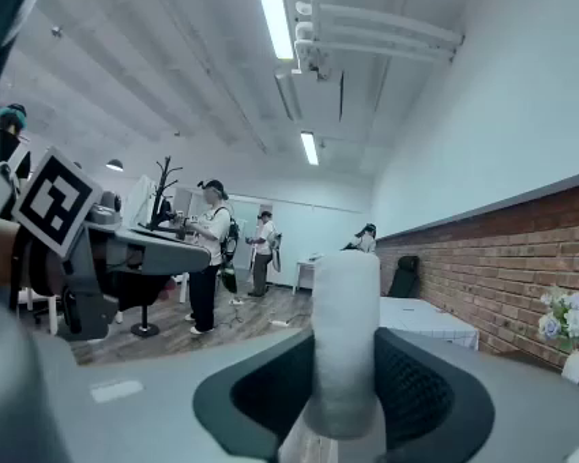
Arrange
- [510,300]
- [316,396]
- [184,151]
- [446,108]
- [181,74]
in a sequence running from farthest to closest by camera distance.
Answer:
[184,151]
[181,74]
[446,108]
[510,300]
[316,396]

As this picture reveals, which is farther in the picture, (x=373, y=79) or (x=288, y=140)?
(x=288, y=140)

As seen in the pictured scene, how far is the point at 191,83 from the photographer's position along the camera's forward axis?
9.945 feet

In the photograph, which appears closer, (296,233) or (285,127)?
(285,127)

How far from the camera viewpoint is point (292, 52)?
1.572 metres

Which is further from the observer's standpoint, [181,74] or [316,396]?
[181,74]

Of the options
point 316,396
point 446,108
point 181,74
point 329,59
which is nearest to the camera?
point 316,396

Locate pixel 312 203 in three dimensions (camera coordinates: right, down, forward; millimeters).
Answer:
(530, -660, 4788)

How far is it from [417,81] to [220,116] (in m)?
3.718

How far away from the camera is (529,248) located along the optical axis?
1.594 feet

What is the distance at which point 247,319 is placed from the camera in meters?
2.679

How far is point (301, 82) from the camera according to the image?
6.193ft

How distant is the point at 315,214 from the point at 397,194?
2467 millimetres

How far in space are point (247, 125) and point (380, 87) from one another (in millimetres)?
2819

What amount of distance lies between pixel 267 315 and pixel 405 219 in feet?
7.561

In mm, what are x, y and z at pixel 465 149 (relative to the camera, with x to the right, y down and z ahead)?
(1040, -517, 890)

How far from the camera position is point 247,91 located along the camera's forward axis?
3.047m

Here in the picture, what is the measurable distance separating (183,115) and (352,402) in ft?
17.327

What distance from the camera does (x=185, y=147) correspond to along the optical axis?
17.516 feet

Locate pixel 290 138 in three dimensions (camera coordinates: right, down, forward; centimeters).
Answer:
(-3.2, -200.7, 424.6)

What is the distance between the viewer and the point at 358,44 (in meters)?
1.213

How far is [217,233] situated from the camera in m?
2.190

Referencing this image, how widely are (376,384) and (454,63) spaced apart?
2.019 metres
